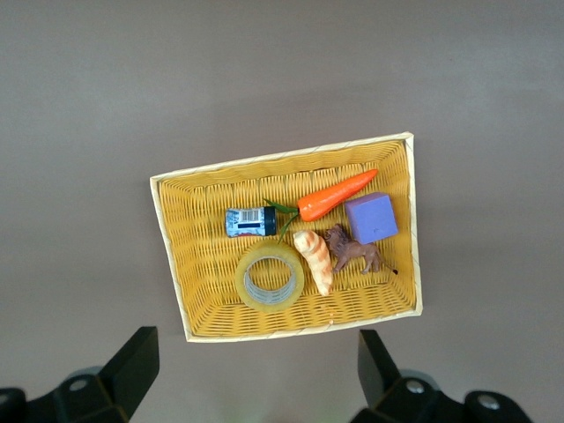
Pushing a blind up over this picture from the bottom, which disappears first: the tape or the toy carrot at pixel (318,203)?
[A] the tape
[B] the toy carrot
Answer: A
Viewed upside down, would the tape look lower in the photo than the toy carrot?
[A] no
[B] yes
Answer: A
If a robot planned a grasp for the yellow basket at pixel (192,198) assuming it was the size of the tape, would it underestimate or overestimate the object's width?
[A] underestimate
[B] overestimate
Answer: A
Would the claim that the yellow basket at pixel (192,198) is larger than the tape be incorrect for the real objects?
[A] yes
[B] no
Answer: B
